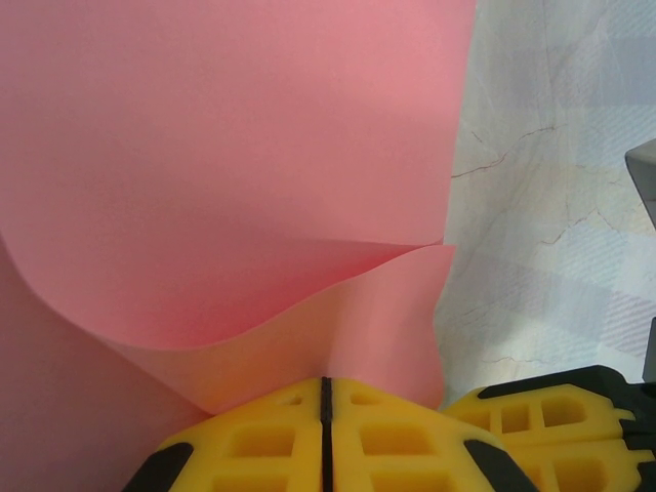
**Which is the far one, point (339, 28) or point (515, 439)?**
Point (515, 439).

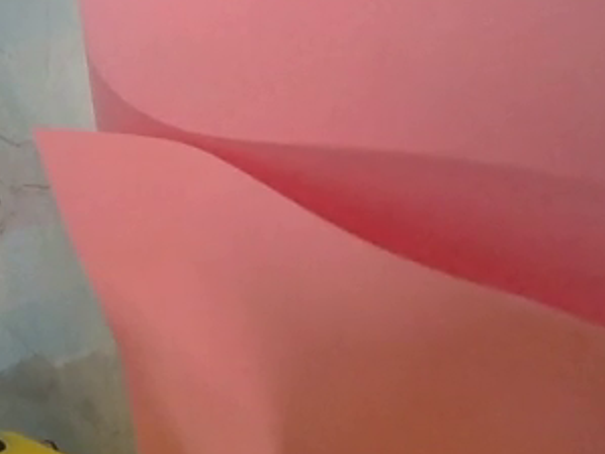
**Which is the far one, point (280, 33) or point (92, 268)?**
Point (92, 268).

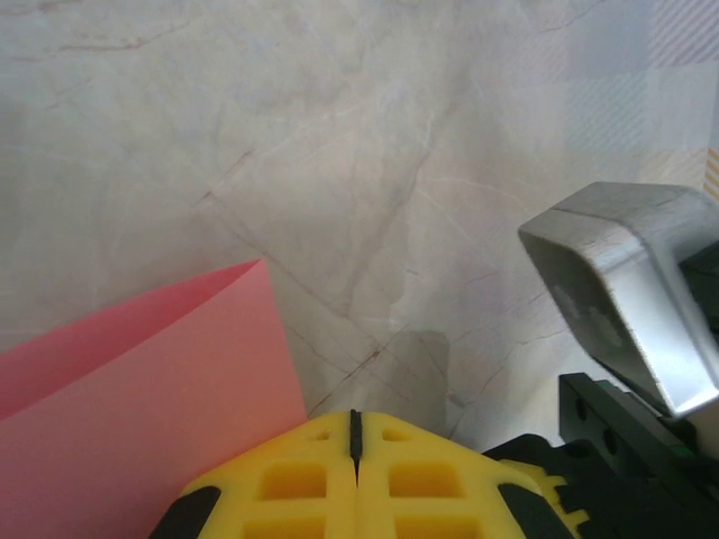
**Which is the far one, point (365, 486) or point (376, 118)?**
Point (376, 118).

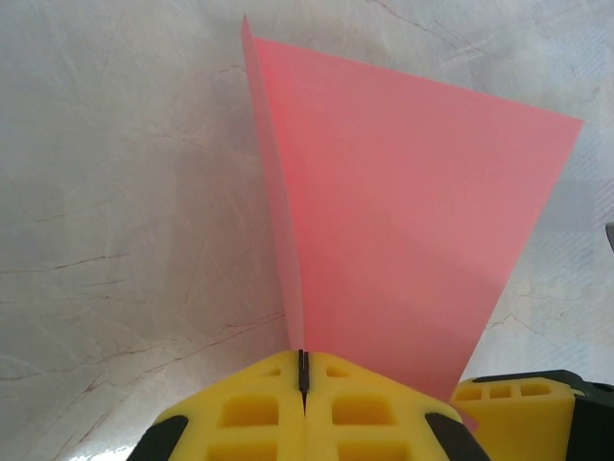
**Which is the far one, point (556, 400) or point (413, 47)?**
Point (413, 47).

